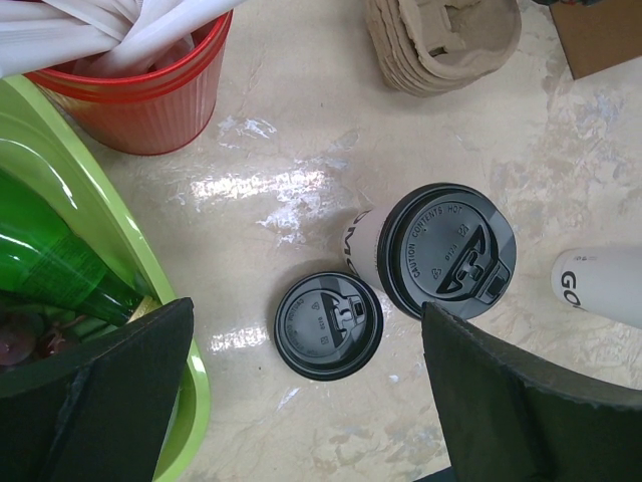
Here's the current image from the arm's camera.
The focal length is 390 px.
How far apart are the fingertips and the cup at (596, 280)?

344 mm, roughly.

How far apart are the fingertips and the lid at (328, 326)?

189 mm, roughly.

